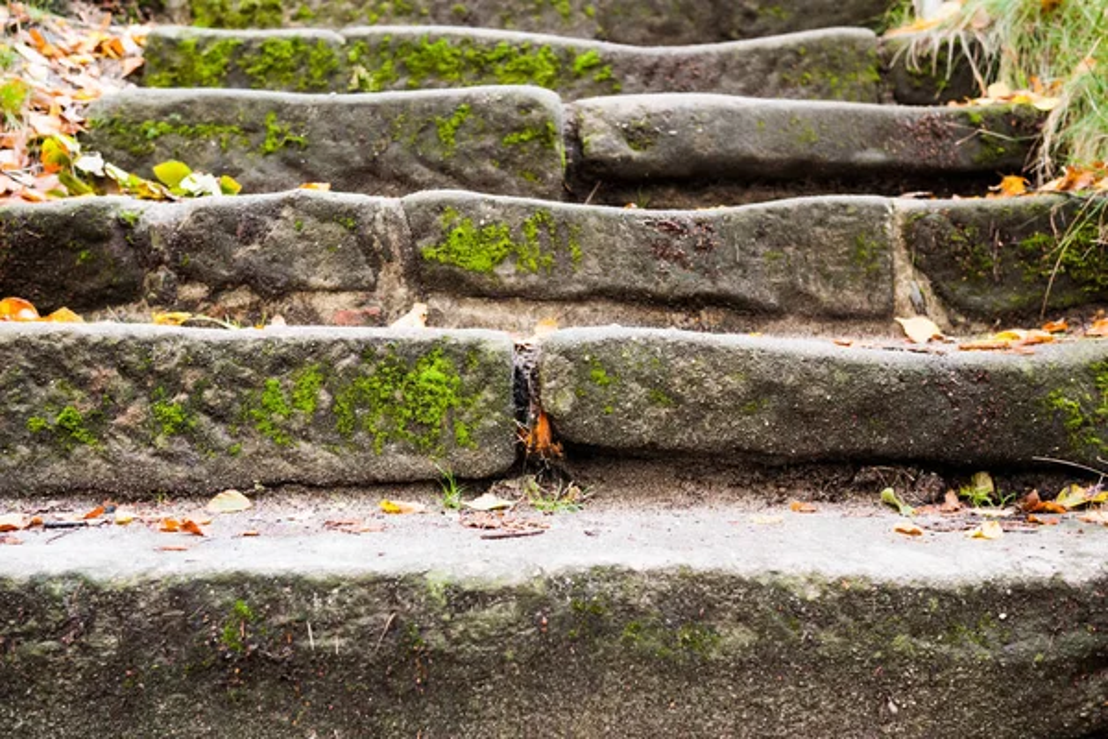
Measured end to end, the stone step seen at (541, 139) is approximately 1.48 m.
